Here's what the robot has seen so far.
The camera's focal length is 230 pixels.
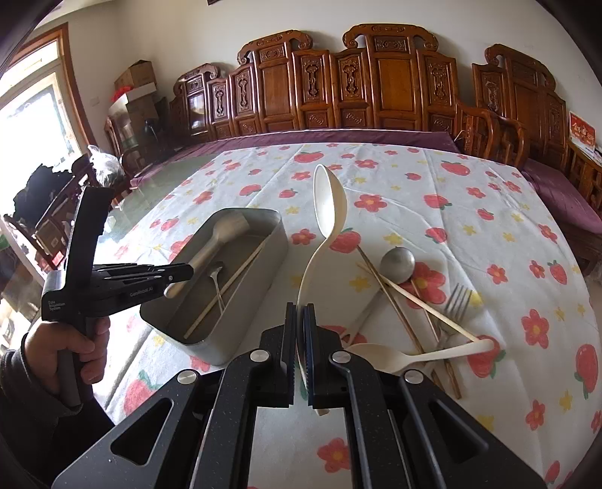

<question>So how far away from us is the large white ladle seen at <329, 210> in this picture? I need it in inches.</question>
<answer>6</answer>
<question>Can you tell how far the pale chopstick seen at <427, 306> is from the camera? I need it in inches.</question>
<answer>9</answer>
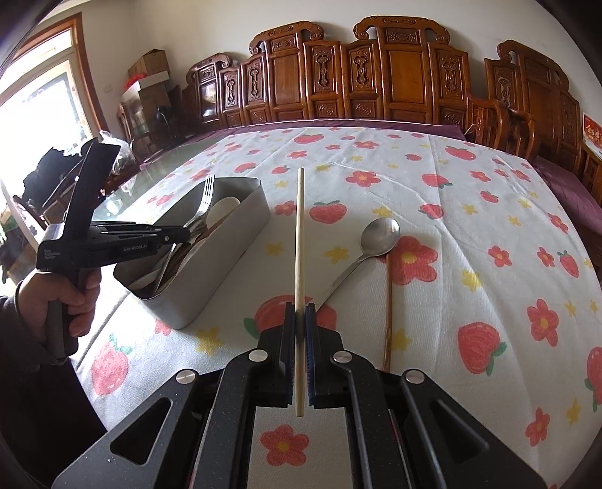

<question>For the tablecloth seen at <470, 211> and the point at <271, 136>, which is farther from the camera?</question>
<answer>point at <271, 136></answer>
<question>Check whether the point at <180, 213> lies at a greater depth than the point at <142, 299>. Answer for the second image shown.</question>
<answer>yes</answer>
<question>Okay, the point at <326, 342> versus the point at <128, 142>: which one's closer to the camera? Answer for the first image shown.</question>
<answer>point at <326, 342></answer>
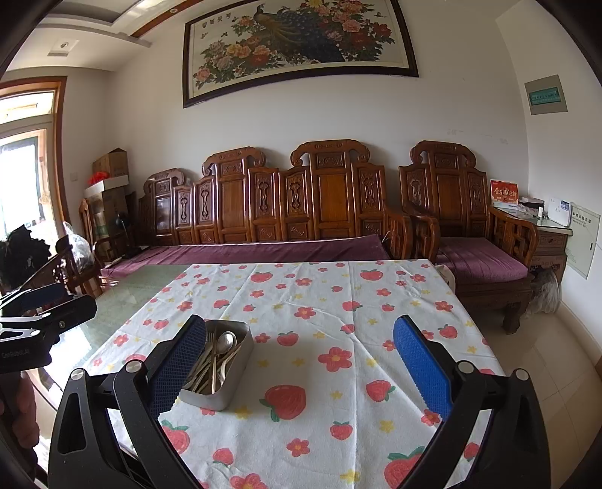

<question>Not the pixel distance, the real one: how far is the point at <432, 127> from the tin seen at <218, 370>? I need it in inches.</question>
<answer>69</answer>
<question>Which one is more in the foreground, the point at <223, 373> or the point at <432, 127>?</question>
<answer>point at <223, 373></answer>
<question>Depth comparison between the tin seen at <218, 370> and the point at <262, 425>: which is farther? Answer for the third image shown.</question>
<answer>tin seen at <218, 370></answer>
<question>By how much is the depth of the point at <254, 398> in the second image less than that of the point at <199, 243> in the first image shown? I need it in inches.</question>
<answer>10</answer>
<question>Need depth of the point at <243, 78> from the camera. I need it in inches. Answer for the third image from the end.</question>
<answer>46</answer>
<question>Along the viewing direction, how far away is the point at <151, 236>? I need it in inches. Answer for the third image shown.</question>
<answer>70</answer>
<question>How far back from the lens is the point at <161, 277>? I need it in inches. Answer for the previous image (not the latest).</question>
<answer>10</answer>
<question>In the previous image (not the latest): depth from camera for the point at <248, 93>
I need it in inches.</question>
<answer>50</answer>
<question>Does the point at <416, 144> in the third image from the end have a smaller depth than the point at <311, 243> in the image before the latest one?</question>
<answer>no</answer>
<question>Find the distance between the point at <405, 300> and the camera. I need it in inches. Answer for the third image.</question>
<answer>23</answer>
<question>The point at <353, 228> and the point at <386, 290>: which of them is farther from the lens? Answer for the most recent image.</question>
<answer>point at <353, 228></answer>
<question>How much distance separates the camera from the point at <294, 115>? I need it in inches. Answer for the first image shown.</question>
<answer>48</answer>
